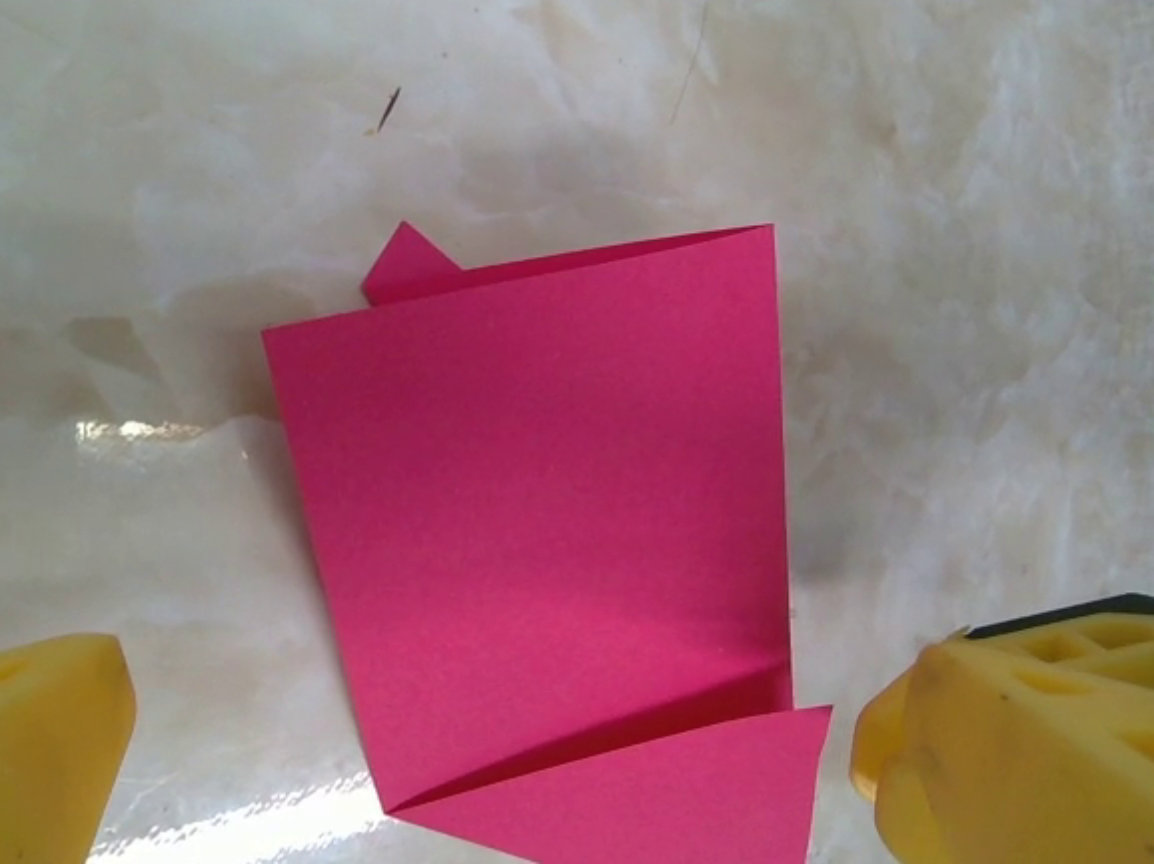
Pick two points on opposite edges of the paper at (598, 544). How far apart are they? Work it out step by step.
Physical size: about 9.1 cm
Endpoints: (323, 576), (783, 524)
Apparent size = sqrt((783 - 323)^2 + (576 - 524)^2) = 463 px
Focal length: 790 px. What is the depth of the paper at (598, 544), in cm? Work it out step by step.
Depth = focal length * physical size / apparent size = 790 * 9.1 / 463 = 15.5 cm
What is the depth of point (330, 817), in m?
0.143
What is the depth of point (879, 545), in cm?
24.4
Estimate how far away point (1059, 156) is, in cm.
32.1
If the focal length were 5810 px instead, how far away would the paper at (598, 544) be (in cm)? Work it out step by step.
Depth = focal length * physical size / apparent size = 5810 * 9.1 / 463 = 114.2 cm
